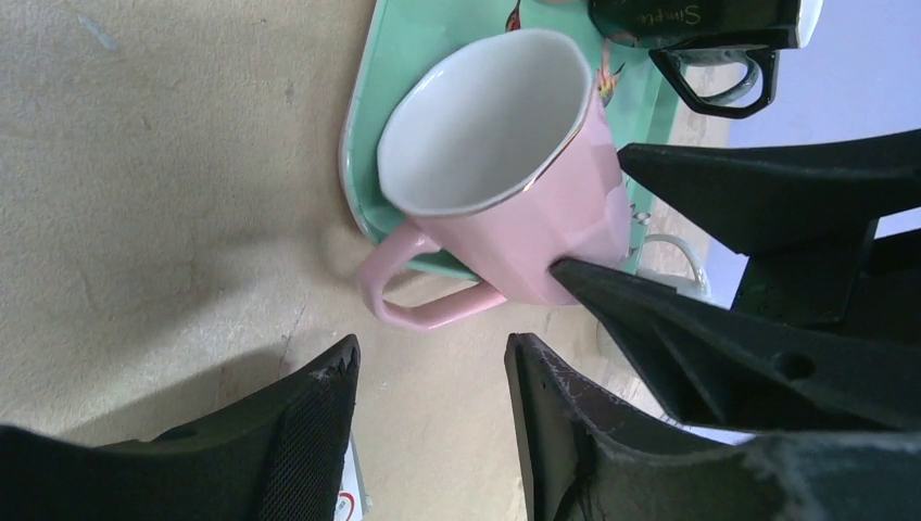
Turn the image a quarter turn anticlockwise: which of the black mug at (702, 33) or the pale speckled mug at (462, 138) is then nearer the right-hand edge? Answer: The pale speckled mug
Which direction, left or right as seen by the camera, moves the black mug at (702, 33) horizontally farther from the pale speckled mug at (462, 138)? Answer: Right
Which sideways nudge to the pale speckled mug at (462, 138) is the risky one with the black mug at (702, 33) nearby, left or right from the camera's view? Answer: Right
